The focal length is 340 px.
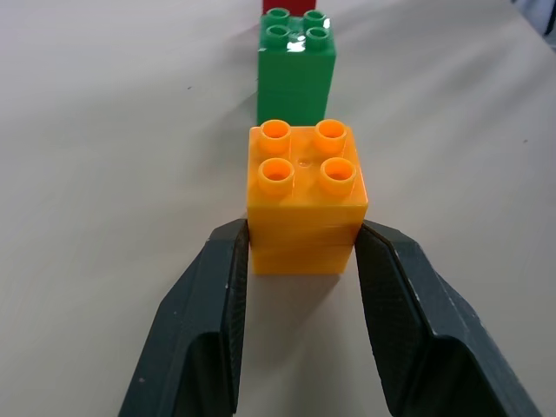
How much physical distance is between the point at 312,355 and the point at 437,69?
17.8 centimetres

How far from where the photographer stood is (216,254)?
78mm

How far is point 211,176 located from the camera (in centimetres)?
13.8

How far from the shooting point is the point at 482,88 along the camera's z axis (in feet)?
0.604

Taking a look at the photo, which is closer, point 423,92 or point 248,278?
point 248,278

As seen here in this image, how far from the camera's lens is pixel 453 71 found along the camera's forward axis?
0.194m

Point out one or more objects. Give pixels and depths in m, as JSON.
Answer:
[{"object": "orange-yellow cube", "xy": [304, 195], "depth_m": 0.090}]

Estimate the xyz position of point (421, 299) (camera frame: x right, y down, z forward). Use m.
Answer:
(0.026, 0.016, 0.062)

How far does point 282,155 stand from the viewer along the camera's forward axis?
9.9cm

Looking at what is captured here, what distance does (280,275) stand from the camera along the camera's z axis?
4.15 inches

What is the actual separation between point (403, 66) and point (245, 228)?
0.155 meters

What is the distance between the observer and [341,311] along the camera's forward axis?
0.329 feet

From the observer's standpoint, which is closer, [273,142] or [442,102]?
[273,142]

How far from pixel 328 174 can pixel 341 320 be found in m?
0.042

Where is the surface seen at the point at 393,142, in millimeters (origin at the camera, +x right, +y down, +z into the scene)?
(52, -30, 154)

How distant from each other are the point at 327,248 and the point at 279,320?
1.03 inches

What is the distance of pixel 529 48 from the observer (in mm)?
213
